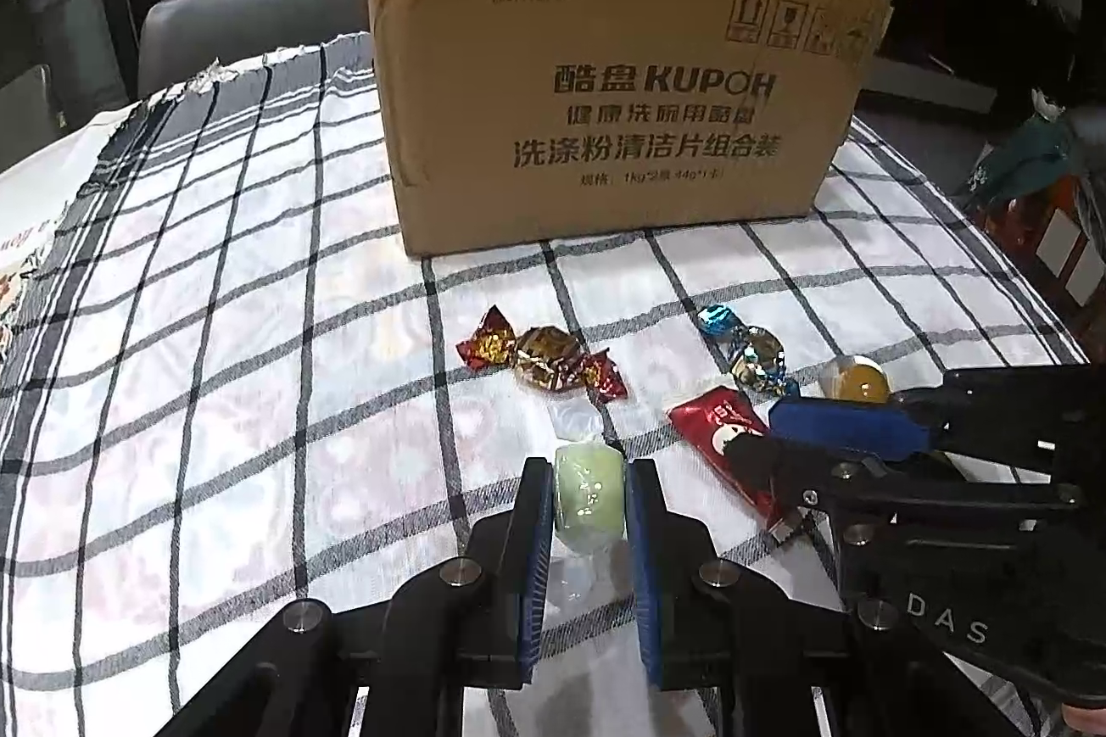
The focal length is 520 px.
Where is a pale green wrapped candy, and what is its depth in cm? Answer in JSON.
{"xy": [589, 498], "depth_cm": 11.6}
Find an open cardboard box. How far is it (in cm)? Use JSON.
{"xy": [621, 80], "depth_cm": 19.1}
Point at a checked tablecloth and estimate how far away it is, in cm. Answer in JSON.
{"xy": [214, 360], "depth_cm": 19.2}
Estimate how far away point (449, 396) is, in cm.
19.4
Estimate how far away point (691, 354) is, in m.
0.217
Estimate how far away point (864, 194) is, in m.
0.323
